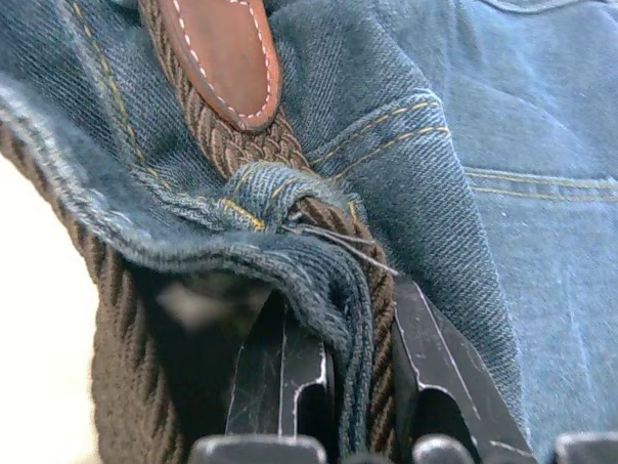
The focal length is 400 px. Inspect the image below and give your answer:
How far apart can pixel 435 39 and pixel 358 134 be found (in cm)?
6.3

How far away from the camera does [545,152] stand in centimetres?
14.6

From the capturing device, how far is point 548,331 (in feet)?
0.38

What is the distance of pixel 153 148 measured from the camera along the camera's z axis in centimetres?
9.4

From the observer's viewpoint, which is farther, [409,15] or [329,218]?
[409,15]

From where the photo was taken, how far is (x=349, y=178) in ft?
0.35

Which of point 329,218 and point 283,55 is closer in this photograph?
point 329,218

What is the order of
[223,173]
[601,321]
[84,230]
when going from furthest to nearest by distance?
[601,321], [223,173], [84,230]

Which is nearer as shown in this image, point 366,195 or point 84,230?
point 84,230

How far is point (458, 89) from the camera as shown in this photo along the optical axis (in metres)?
0.14

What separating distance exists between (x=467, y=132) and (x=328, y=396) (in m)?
0.11

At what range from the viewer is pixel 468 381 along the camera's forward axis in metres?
0.06

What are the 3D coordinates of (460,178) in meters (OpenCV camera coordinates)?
(0.038, -0.013, 0.099)

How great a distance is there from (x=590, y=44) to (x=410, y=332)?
196 mm

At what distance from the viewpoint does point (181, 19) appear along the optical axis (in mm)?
94

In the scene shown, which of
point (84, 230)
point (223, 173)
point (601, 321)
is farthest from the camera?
point (601, 321)

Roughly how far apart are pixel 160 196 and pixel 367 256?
0.05m

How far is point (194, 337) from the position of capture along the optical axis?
8.1cm

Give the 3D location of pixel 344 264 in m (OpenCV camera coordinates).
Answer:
(0.006, 0.006, 0.070)

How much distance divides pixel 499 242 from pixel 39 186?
119 millimetres

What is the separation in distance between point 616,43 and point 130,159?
0.738ft

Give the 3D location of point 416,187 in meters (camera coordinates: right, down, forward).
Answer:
(0.026, -0.011, 0.097)

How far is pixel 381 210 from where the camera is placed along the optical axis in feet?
0.34
